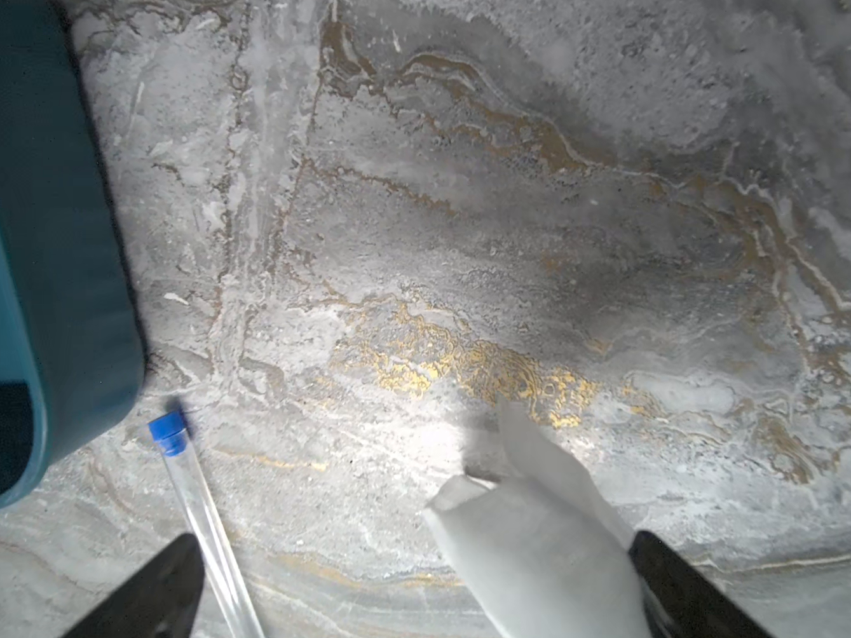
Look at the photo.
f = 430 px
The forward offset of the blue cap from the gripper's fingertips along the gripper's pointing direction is 11.3 centimetres.
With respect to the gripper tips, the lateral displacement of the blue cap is 13.5 centimetres left.
